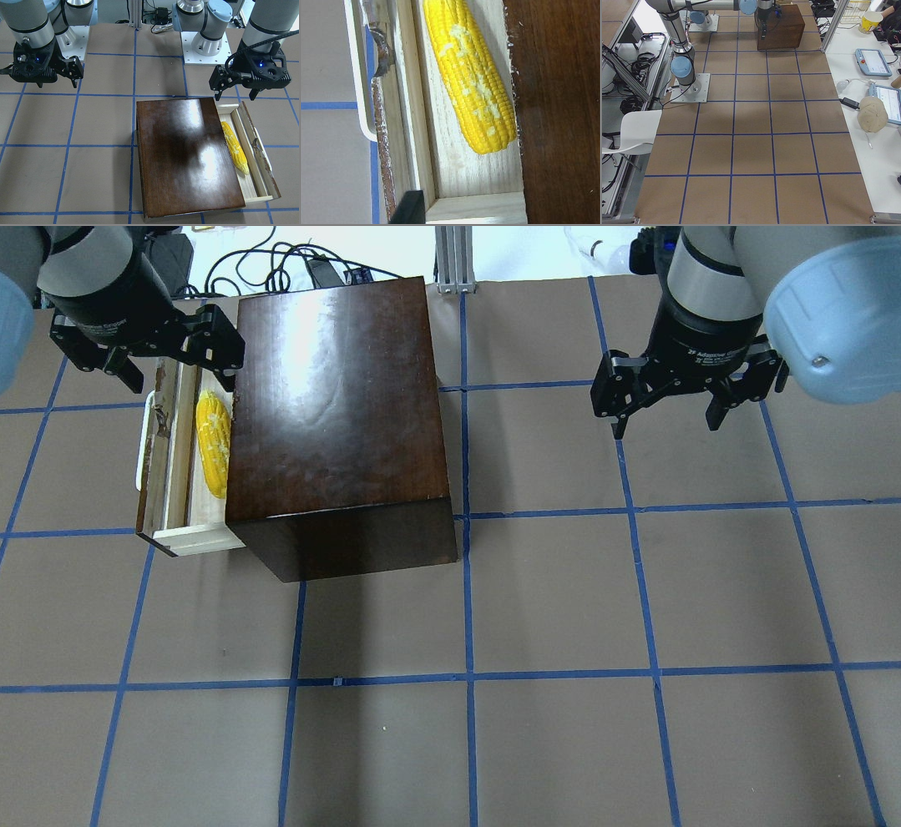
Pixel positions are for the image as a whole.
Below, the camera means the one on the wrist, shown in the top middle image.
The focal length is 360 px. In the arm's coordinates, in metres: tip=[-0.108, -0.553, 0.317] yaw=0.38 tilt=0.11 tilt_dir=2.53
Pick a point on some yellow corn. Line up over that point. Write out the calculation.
Yellow corn: pixel (466, 70)
Where the gripper would land: (528, 141)
Offset right in the picture ≈ -0.055 m
Offset up in the picture ≈ 0.053 m
Picture right, in the arm's axes = (cos(yaw), sin(yaw)) = (cos(0.38), sin(0.38)) = (0.929, 0.371)
Picture up, in the arm's axes = (-sin(yaw), cos(yaw)) = (-0.371, 0.929)
Move = offset right · picture right + offset up · picture up = -0.055 · (0.929, 0.371) + 0.053 · (-0.371, 0.929) = (-0.071, 0.029) m
Target = tip + move = (-0.108, -0.553) + (-0.071, 0.029) = (-0.179, -0.524) m
Length of the move = √((-0.071)² + 0.029²) = 0.077 m
Lined up already (within 0.02 m)? 0.077 ≥ 0.02, so no
